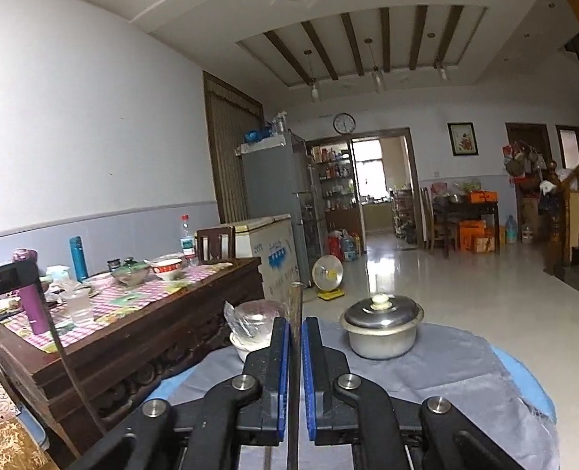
closest between pixel (496, 123) and pixel (474, 34): pixel (474, 34)
pixel (110, 224) z-depth (m): 1.59
measured distance pixel (474, 34) to pixel (486, 289) (m): 2.94
line length pixel (514, 126) to pixel (110, 224) (m): 5.72
farther item, pixel (489, 205) vs pixel (486, 289): pixel (489, 205)
